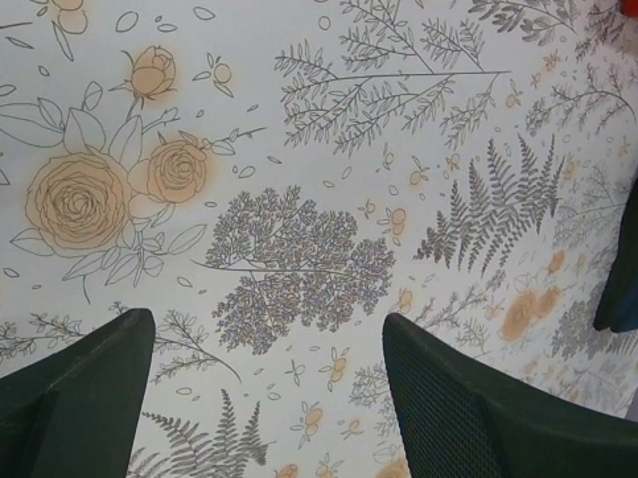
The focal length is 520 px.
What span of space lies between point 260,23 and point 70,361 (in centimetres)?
16.5

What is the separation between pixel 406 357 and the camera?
0.122 meters

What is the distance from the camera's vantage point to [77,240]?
0.193 metres

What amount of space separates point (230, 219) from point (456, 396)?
161 mm

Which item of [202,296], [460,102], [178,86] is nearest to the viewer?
[178,86]

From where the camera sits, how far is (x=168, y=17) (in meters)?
0.190

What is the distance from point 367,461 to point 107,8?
33.0 cm

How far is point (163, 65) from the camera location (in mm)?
194

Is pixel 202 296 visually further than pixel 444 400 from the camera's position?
Yes

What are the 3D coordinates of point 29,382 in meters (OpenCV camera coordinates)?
(-0.050, 0.025, 0.084)

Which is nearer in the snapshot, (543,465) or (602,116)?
(543,465)

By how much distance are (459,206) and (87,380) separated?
0.283m

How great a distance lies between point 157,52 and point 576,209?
368 mm

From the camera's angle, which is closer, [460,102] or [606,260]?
[460,102]

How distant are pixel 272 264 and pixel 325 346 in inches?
2.86

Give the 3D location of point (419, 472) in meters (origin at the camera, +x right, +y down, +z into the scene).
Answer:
(0.021, 0.050, 0.111)

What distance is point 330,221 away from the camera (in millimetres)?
274

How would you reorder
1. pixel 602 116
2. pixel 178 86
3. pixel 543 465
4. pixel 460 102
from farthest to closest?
1. pixel 602 116
2. pixel 460 102
3. pixel 178 86
4. pixel 543 465

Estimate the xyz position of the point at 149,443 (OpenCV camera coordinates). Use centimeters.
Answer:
(-8.4, 10.1, 24.6)

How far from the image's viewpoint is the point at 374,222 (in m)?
0.295

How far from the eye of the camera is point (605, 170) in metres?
0.448

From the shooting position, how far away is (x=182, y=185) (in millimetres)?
214

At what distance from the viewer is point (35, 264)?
0.610 feet
